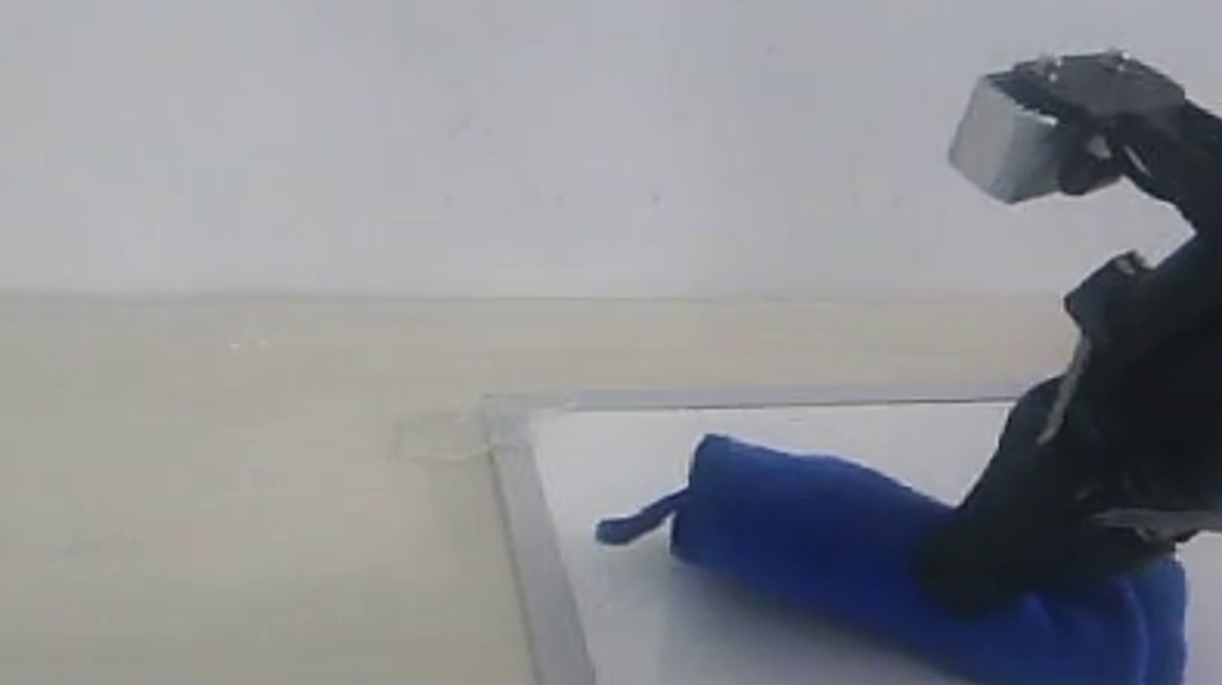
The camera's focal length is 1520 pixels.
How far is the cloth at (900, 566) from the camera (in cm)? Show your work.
Actual size ≈ 4.6 cm
Endpoints: (878, 642), (923, 493)
Size in pixels = √((923 − 878)² + (642 − 493)²) = 156 px
Depth = focal length × actual size / size in pixels = 1520 × 4.6 / 156 = 44.8 cm
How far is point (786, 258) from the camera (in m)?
0.710
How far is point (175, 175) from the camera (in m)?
0.638
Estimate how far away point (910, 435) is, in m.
0.591
